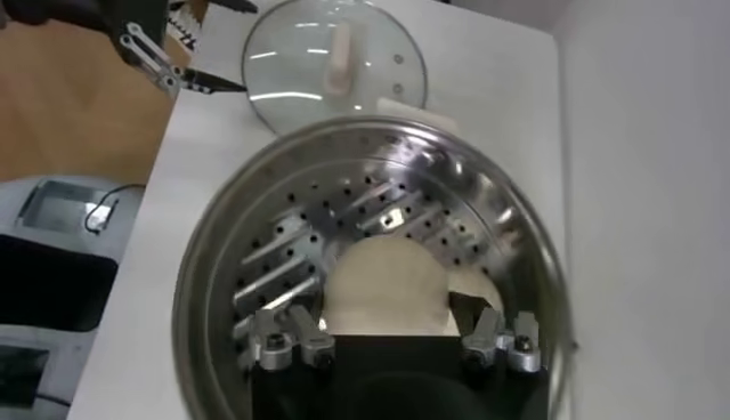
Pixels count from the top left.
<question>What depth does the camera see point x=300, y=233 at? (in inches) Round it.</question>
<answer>14 inches from the camera.</answer>
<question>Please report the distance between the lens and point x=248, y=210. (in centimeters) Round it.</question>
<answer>Somewhere near 33 centimeters.</answer>
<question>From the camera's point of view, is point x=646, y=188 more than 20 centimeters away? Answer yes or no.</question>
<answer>Yes.</answer>
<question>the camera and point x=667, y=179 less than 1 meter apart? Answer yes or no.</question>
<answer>Yes.</answer>
